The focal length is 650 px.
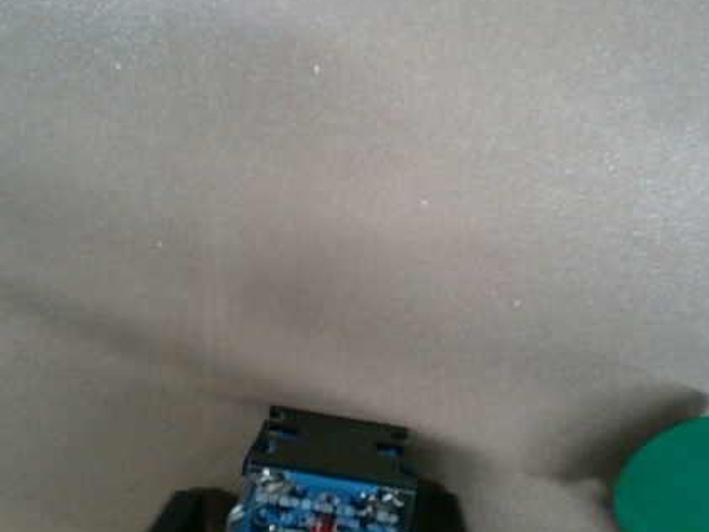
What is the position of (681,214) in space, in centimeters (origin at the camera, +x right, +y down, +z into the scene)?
(6.8, -1.1, 13.6)

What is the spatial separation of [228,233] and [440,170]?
0.153 ft

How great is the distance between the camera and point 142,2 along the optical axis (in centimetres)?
13.2

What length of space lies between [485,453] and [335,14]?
10.0 cm

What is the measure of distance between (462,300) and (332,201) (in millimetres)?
35

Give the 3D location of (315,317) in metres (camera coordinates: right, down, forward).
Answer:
(-0.009, 0.011, 0.144)

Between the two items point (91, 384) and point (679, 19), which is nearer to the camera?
point (679, 19)

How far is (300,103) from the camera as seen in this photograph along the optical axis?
0.441ft

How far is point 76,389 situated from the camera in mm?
149

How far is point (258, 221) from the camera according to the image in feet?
0.459

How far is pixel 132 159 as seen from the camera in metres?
0.138

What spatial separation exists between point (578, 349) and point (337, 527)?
0.065 metres

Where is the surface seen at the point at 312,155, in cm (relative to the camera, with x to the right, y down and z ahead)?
(-0.9, -2.3, 13.6)

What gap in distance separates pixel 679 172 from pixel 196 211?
0.331 ft

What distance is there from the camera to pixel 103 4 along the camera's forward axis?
0.133 meters

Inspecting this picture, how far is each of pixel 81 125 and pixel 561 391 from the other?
118mm

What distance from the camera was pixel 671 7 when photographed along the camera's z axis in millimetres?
128

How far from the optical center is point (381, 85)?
0.133 m

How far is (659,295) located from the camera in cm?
14.0
